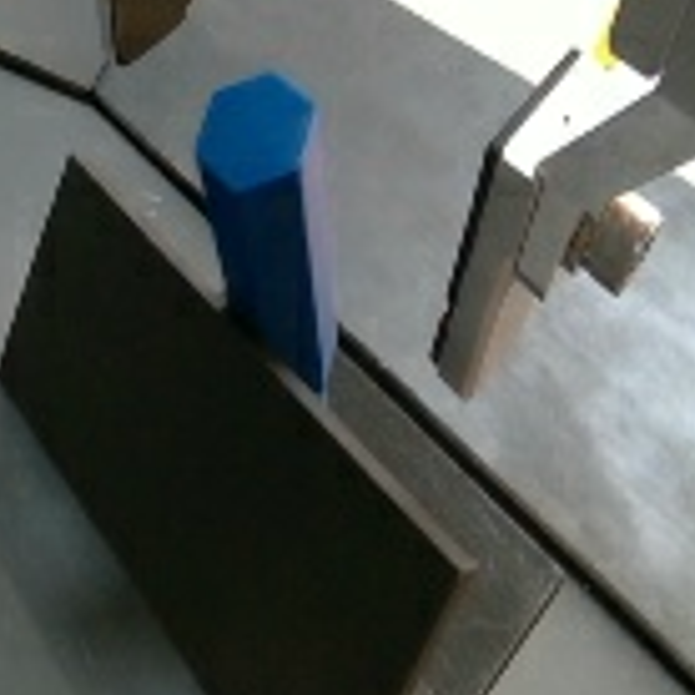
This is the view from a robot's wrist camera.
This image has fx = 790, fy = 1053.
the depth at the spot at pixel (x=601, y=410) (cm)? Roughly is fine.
39 cm.
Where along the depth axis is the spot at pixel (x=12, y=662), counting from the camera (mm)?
130 mm.
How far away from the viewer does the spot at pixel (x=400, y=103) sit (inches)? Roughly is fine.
20 in.
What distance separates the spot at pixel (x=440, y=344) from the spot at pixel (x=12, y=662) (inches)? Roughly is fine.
3 in.
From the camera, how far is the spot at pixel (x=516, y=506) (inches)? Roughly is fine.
15 in.
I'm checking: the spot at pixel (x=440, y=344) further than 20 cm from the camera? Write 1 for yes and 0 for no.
0
